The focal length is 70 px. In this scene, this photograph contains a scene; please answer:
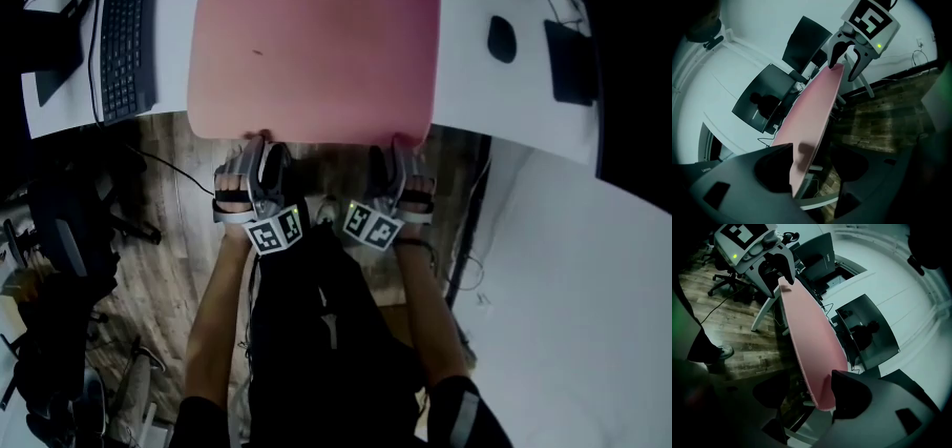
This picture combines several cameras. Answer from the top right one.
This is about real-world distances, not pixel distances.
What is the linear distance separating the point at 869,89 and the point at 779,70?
3.424 feet

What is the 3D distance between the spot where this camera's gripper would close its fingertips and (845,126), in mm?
925

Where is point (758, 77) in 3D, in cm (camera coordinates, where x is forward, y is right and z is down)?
(48.6, -51.5, -33.2)

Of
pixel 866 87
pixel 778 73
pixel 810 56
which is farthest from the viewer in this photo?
pixel 866 87

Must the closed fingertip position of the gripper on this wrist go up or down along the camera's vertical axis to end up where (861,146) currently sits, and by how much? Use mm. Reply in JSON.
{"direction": "down", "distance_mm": 323}

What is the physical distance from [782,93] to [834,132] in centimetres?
92.2

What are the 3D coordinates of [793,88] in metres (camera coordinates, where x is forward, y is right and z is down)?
(0.697, -0.218, -0.259)

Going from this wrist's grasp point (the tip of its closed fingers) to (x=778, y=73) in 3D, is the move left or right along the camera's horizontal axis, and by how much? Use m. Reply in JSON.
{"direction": "left", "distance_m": 0.357}

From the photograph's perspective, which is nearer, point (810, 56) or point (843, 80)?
point (810, 56)

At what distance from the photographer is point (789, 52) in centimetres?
55.6

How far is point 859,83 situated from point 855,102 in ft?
0.974

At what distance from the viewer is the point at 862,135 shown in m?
0.621

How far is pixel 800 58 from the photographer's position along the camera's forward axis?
0.576m

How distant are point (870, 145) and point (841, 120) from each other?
57.9 centimetres

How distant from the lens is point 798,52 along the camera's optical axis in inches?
20.79

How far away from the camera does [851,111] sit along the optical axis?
0.932 meters

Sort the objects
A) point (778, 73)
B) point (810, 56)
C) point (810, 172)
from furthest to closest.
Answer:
point (810, 172) → point (778, 73) → point (810, 56)

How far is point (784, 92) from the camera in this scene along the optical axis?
23.38 inches

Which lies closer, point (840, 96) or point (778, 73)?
point (778, 73)

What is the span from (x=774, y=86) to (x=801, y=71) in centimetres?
35.5

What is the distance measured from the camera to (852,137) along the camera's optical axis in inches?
28.04

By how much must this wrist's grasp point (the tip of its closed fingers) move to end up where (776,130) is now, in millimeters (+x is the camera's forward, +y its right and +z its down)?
(505, -380, 136)

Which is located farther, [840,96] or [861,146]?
[840,96]

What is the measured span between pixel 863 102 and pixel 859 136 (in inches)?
19.25

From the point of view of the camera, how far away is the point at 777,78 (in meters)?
0.569

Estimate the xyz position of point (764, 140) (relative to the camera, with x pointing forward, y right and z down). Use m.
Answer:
(0.626, -0.545, 0.327)

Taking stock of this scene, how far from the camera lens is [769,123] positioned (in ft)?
1.922
